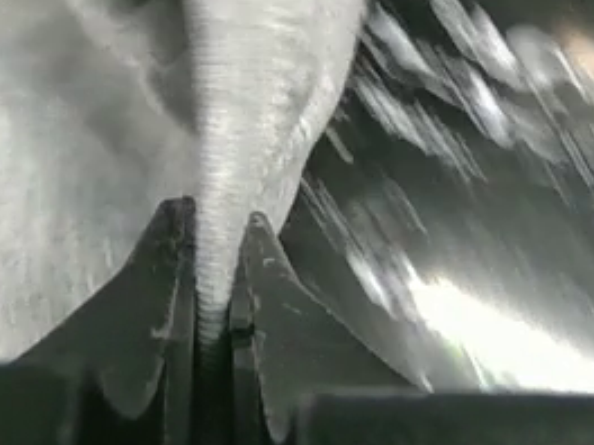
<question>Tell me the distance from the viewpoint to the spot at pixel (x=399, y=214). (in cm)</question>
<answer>55.5 centimeters</answer>
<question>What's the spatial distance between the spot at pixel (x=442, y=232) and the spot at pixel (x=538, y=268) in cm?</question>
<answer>6.0 centimeters</answer>
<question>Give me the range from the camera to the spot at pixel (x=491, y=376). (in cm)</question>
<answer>53.6 centimeters</answer>
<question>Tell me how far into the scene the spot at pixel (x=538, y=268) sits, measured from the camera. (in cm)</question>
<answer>54.5 centimeters</answer>
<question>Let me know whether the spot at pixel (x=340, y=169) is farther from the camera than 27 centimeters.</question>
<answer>Yes</answer>
